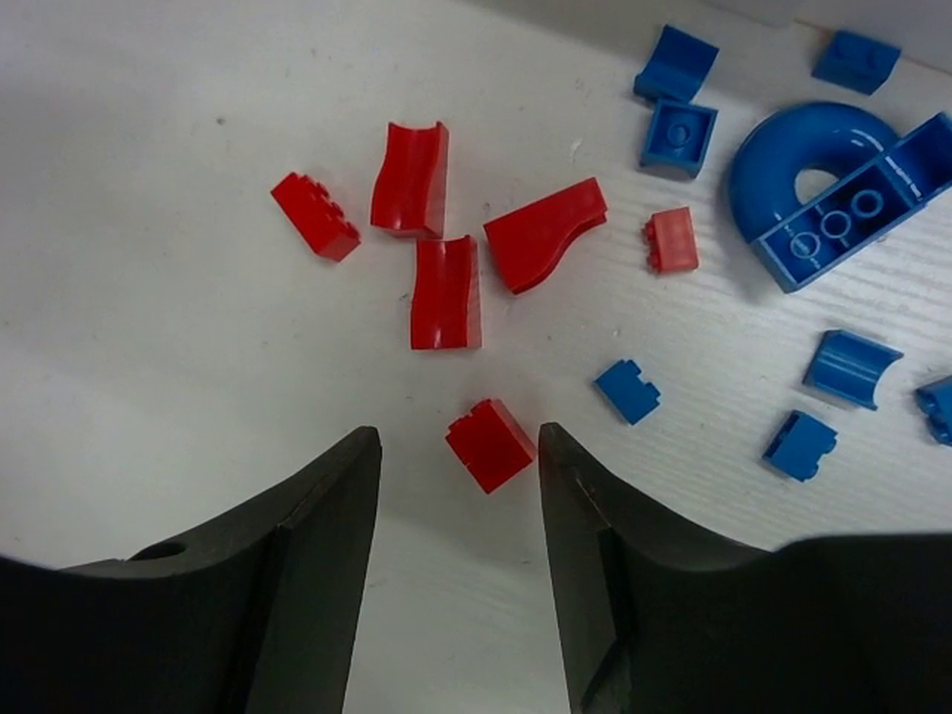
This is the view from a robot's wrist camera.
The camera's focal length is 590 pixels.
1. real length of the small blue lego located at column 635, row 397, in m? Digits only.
0.016
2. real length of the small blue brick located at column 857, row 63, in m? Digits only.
0.016
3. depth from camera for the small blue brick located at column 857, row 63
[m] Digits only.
0.144
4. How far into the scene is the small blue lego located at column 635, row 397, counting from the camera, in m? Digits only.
0.159
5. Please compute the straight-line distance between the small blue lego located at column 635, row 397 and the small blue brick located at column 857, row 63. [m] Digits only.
0.099
